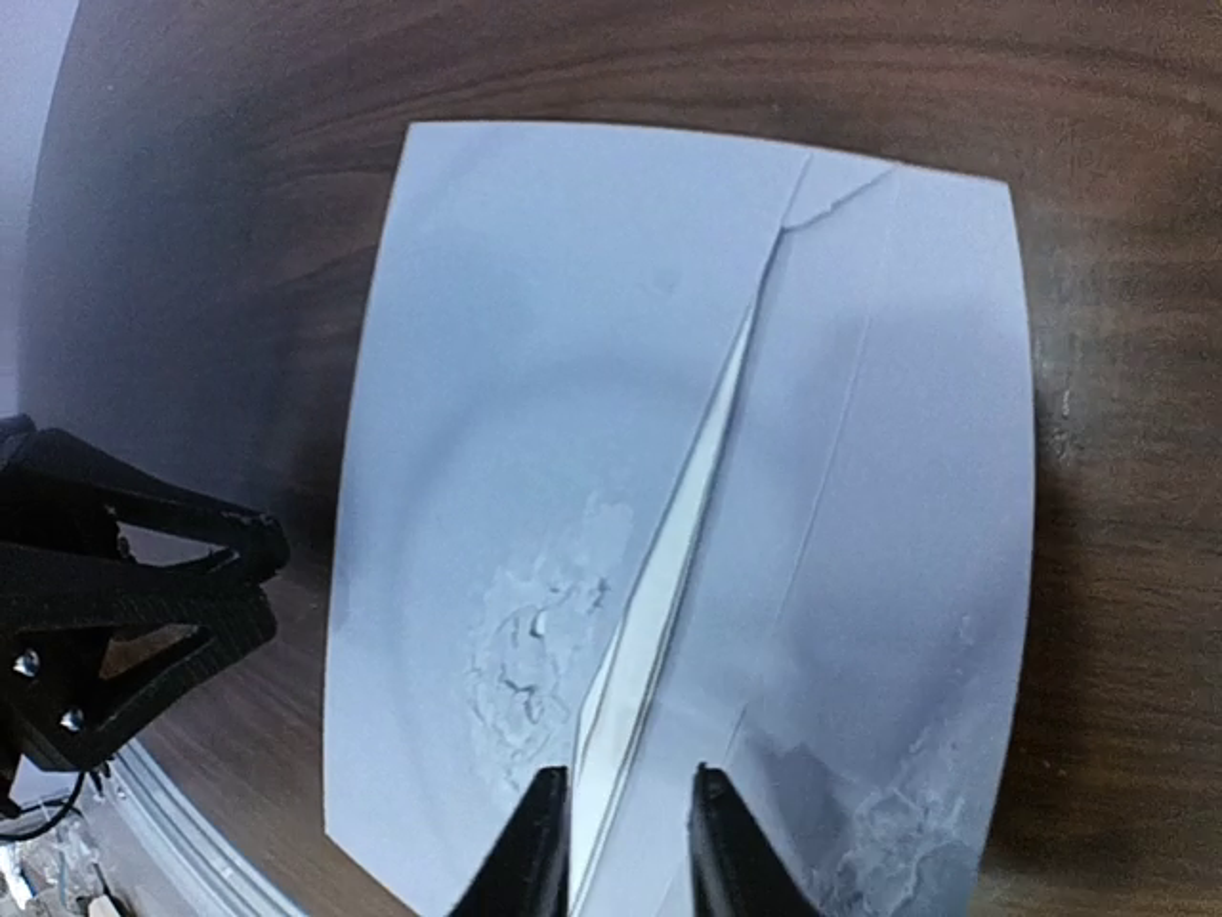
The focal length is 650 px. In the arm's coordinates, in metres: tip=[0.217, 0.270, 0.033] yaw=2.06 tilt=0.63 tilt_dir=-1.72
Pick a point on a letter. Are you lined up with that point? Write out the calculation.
Letter: at (669, 554)
Where the gripper would land if lowered vertically: (696, 739)
Error right in the picture ≈ -0.006 m
Error up in the picture ≈ 0.036 m
Picture right, in the arm's axes = (cos(yaw), sin(yaw)) = (cos(2.06), sin(2.06)) = (-0.470, 0.883)
Picture up, in the arm's axes = (-sin(yaw), cos(yaw)) = (-0.883, -0.470)
Move = error right × picture right + error up × picture up = -0.006 × (-0.470, 0.883) + 0.036 × (-0.883, -0.470) = (-0.029, -0.022) m
Goal = tip + move = (0.217, 0.270) + (-0.029, -0.022) = (0.188, 0.248) m
Distance to move = √((-0.029)² + (-0.022)²) = 0.036 m
Lined up (within 0.02 m)? 0.036 ≥ 0.02, so no
